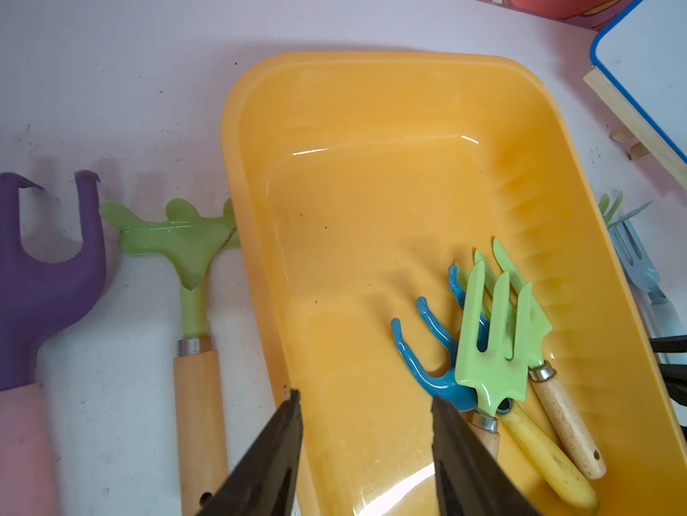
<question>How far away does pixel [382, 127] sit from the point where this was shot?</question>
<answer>229 mm</answer>
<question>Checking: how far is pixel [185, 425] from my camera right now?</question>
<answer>159 mm</answer>
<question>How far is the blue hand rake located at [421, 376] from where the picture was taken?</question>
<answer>205 mm</answer>
